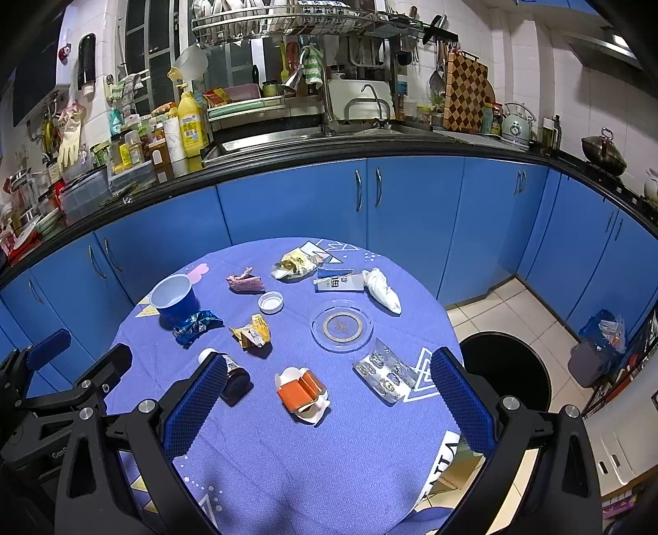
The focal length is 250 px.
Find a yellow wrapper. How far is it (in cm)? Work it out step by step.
Location: (252, 335)
Endpoints: (247, 324), (259, 347)
Apparent size = sqrt((259 - 247)^2 + (347 - 324)^2) = 26 px
Real size ≈ 3.2 cm
Distance from the camera = focal length * real size / apparent size = 250 * 3.2 / 26 = 30.8 cm
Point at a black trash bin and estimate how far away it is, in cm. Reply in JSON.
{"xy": [503, 359], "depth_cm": 40.1}
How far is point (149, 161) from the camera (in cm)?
67.3
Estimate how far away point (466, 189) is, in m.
0.73
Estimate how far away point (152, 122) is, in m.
0.67
